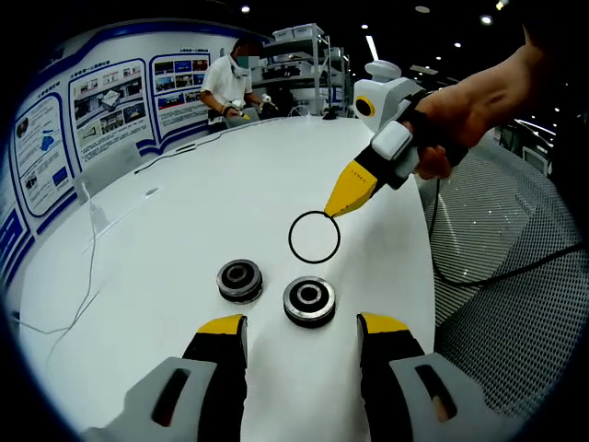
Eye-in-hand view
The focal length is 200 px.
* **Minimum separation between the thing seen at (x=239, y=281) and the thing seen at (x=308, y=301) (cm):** 2.6
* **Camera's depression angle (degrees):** 35
